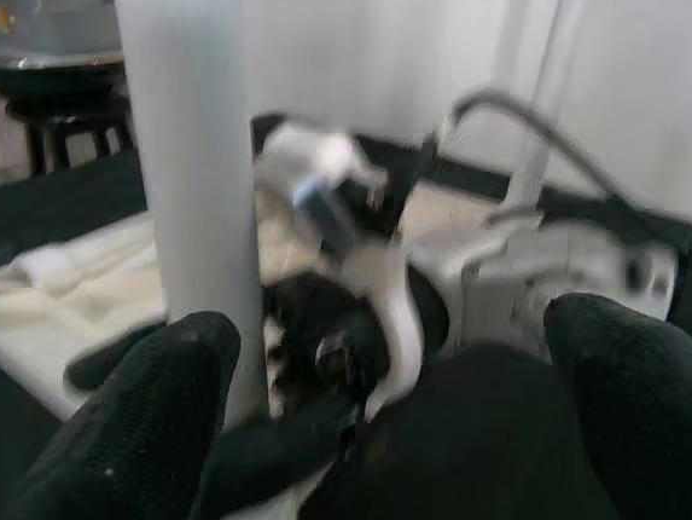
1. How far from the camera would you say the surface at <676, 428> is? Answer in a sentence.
The surface at <676, 428> appears at a camera distance of 6.3 centimeters.
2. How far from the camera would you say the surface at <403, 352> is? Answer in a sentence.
The surface at <403, 352> appears at a camera distance of 18.4 centimeters.
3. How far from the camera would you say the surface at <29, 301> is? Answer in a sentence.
The surface at <29, 301> appears at a camera distance of 38.0 centimeters.
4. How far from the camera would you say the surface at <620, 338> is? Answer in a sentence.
The surface at <620, 338> appears at a camera distance of 7.6 centimeters.
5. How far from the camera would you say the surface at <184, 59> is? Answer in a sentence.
The surface at <184, 59> appears at a camera distance of 14.3 centimeters.
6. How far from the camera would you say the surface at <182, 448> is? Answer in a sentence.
The surface at <182, 448> appears at a camera distance of 7.2 centimeters.
